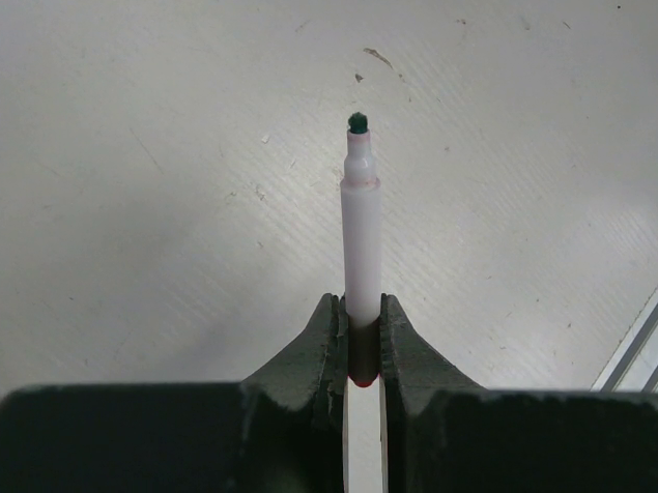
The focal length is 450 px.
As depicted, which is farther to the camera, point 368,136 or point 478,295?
point 478,295

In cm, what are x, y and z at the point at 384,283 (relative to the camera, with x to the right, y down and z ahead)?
(3.0, 1.9, 23.3)

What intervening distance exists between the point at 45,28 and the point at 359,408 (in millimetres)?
221

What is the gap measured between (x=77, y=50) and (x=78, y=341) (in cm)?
12.3

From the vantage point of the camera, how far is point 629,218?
275 mm

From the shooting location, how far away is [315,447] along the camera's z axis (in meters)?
0.062

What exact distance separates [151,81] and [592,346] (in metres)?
0.286

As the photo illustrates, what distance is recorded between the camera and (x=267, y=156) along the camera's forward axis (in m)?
0.218

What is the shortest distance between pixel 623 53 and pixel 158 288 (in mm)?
309

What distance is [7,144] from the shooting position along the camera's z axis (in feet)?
0.635

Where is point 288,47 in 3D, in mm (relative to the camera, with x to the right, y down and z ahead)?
(-19, -97, 221)

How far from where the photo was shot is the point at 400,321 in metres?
0.115

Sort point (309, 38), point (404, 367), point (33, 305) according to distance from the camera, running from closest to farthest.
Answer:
point (404, 367) → point (33, 305) → point (309, 38)

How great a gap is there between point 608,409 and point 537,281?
0.248m

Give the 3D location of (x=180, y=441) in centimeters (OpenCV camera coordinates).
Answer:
(-1.0, 1.4, 3.2)

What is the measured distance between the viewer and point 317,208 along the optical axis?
0.224 metres

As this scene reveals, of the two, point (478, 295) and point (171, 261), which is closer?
point (171, 261)

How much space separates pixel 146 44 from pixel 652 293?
0.330m

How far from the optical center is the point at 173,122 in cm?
20.8

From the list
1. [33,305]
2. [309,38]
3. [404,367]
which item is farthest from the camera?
[309,38]

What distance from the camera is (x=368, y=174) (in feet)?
0.324

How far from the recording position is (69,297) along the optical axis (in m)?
0.199

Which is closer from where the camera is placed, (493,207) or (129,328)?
(129,328)
